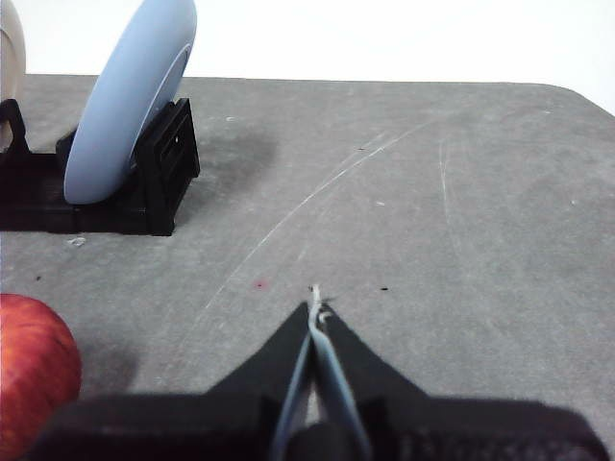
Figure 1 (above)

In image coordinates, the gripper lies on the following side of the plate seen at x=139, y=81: right.
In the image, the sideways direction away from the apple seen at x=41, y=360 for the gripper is right.
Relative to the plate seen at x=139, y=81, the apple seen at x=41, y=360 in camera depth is closer.
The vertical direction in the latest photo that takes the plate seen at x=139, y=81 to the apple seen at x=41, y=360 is down.
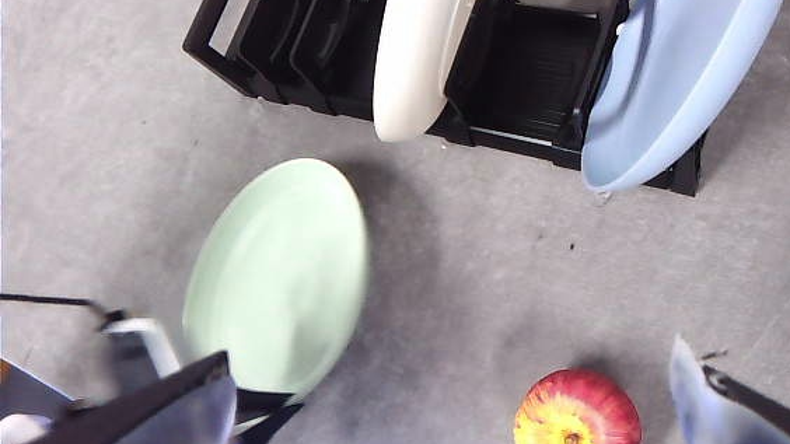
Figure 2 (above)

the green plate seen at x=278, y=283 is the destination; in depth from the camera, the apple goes farther
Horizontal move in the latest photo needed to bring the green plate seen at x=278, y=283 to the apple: right.
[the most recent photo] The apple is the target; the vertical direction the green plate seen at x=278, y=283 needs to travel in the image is down.
